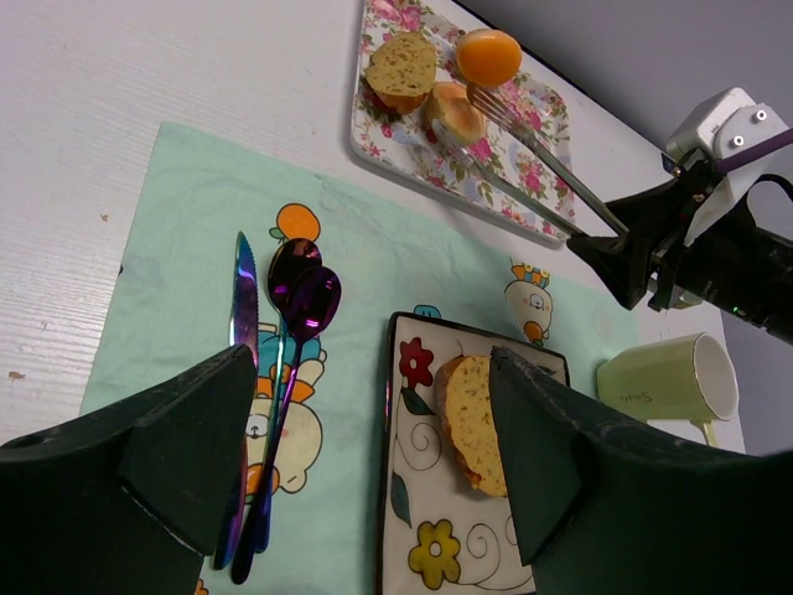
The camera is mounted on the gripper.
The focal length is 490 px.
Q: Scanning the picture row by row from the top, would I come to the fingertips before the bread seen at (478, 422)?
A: yes
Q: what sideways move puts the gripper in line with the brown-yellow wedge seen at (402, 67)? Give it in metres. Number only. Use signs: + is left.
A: -0.016
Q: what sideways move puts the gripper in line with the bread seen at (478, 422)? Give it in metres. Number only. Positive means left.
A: -0.077
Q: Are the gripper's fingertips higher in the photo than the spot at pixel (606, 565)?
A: yes
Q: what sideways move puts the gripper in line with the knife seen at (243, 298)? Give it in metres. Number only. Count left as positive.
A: 0.095
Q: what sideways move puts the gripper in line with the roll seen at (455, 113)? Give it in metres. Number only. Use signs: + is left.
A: -0.066
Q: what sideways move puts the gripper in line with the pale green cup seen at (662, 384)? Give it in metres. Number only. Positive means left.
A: -0.266
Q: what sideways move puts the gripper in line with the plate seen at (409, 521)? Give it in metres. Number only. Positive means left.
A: -0.021
